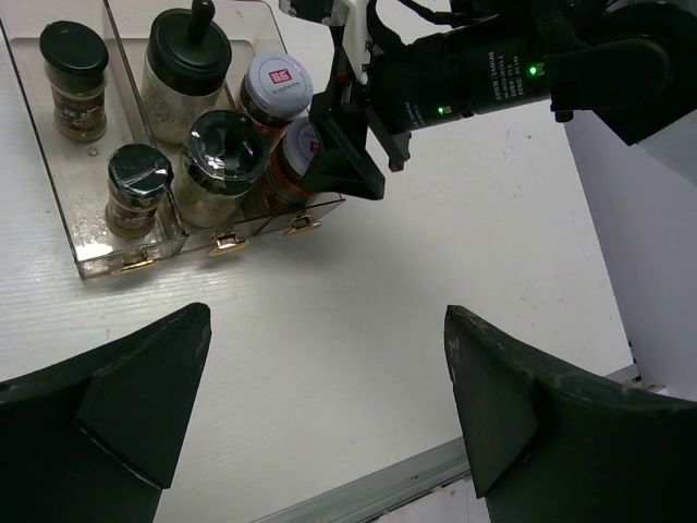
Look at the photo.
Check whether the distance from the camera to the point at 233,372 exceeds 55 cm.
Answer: No
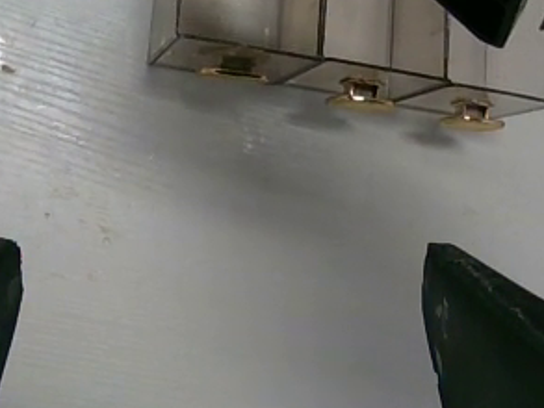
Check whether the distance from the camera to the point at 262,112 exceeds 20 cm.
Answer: Yes
